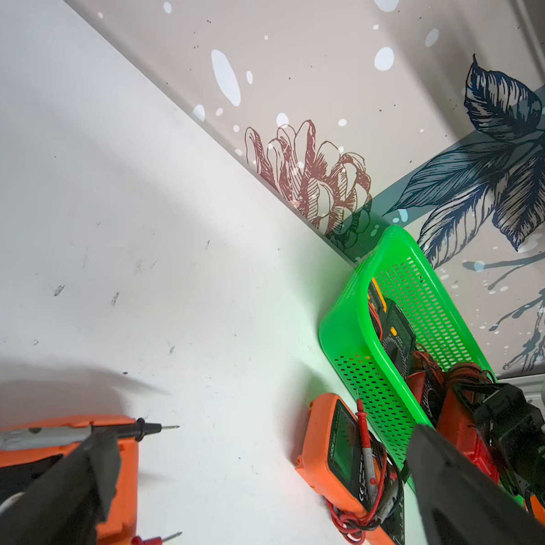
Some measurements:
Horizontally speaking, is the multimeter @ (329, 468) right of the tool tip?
yes

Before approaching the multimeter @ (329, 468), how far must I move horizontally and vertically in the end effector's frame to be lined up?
right 58 millimeters, down 187 millimeters

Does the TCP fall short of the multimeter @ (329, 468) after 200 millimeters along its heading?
no

